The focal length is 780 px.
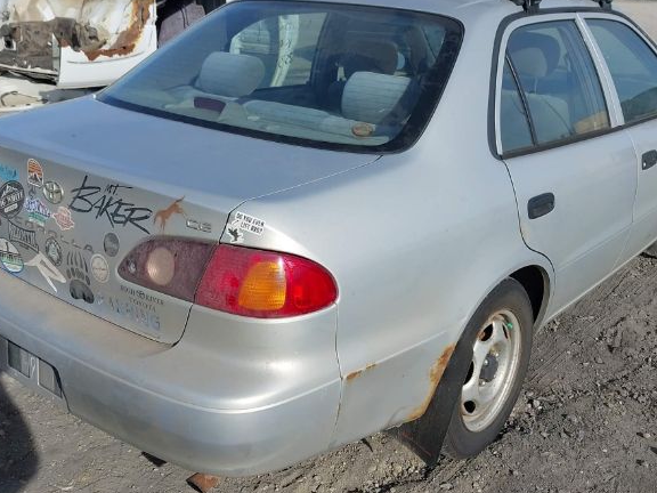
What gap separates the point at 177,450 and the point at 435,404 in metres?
0.94

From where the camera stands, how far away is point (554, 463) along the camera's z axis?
3063 millimetres

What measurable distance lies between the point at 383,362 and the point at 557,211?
3.62 feet

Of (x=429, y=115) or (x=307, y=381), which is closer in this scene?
(x=307, y=381)

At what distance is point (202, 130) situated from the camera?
2.72 metres

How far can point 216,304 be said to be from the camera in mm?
2119

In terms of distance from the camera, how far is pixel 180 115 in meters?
2.91

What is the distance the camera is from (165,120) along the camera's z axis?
2.85 meters

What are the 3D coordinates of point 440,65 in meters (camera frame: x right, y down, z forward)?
(0.40, -0.64, 2.77)

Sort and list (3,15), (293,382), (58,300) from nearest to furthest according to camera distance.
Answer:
(293,382) < (58,300) < (3,15)

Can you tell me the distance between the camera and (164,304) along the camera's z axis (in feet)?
7.27

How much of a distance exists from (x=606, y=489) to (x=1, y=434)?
2343 millimetres

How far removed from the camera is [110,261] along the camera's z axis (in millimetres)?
2341

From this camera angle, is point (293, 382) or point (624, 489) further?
point (624, 489)

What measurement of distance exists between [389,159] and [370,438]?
1264 mm

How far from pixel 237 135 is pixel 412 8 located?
911 mm

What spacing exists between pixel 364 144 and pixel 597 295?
2.60m

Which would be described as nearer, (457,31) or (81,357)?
(81,357)

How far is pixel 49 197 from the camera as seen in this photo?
2485mm

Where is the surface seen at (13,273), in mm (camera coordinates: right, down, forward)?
(-1086, 92, 2708)

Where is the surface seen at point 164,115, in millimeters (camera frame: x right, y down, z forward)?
(-609, -487, 2908)

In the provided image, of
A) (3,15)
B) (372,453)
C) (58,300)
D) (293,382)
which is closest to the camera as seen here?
(293,382)

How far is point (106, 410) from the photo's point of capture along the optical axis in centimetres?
228
